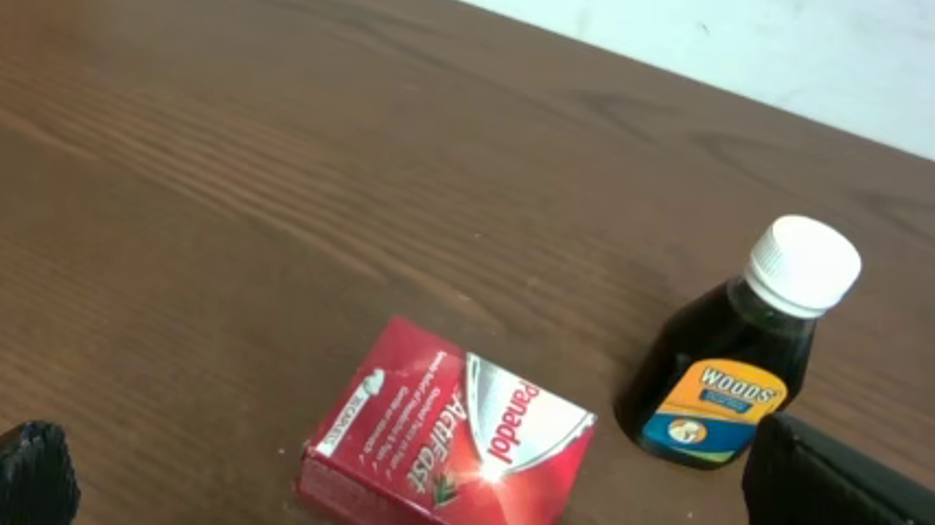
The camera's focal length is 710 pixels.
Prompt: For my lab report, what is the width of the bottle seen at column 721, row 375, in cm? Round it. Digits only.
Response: 5

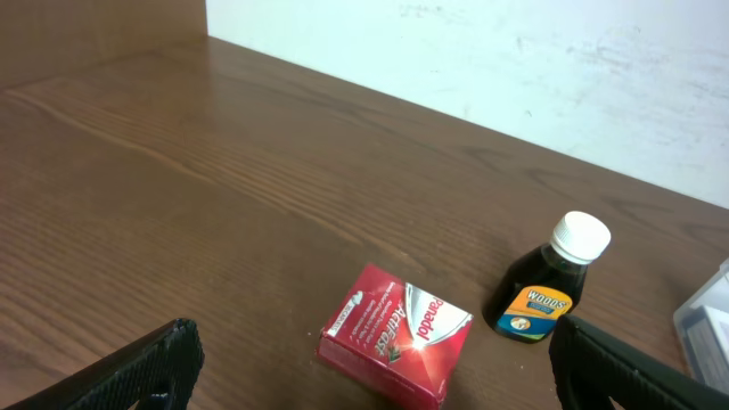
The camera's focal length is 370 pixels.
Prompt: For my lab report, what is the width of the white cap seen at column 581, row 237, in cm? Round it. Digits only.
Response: 3

